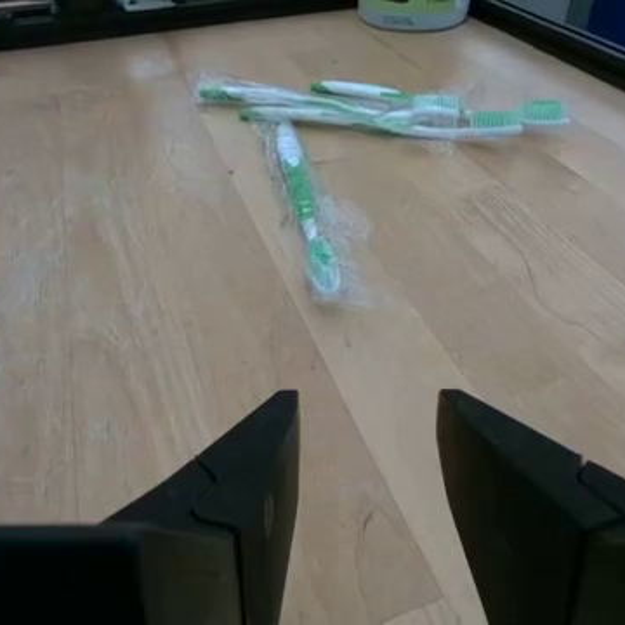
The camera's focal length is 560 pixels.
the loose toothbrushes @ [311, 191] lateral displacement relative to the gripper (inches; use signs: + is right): -0.5
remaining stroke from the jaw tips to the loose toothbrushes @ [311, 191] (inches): 8.3
